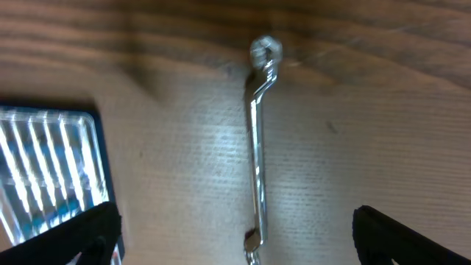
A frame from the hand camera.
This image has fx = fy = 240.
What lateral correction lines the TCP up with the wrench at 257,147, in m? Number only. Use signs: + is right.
0.013
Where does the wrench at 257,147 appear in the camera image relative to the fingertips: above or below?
above
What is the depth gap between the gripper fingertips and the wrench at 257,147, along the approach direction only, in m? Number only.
0.061
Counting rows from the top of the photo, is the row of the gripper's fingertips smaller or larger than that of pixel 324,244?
smaller
